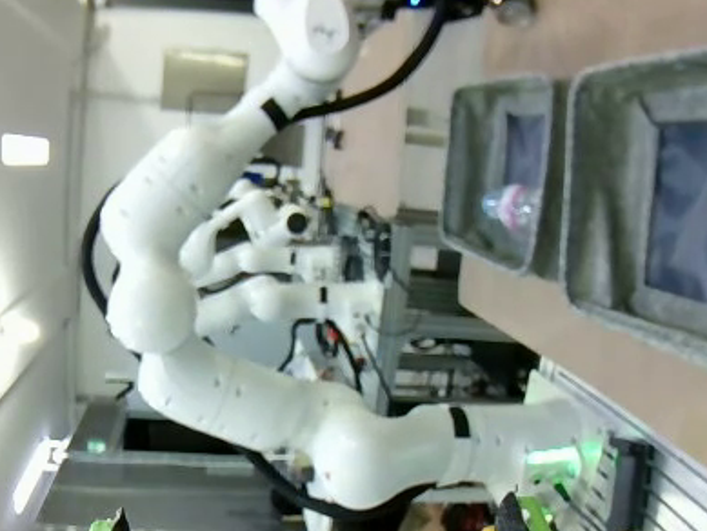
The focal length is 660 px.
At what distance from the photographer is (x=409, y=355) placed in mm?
2453

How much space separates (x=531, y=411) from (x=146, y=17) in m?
5.21

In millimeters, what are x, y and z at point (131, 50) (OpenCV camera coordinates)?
(-1804, -1857, 5210)

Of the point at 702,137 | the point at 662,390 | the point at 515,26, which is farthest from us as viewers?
the point at 515,26

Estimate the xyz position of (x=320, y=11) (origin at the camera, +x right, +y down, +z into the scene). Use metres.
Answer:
(-0.034, -0.313, 0.781)

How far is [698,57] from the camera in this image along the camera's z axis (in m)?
0.43

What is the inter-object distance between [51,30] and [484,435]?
15.558 feet

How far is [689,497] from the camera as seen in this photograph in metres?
0.68

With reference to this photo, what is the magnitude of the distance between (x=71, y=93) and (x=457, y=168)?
16.516ft

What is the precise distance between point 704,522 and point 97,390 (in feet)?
17.99

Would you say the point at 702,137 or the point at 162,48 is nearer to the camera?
the point at 702,137

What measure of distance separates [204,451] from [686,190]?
529.5cm

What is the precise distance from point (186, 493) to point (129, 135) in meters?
2.98

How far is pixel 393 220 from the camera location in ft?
6.44

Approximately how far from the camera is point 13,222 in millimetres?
3908

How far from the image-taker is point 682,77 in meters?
0.50

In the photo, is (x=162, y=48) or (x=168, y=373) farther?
(x=162, y=48)

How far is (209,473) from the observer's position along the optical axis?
16.694 ft

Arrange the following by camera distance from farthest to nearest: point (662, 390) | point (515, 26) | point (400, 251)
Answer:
point (400, 251)
point (515, 26)
point (662, 390)

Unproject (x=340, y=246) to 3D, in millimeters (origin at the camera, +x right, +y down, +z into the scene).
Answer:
(-48, -76, 2622)

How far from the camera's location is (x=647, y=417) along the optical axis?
580mm

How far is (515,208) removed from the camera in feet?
2.58
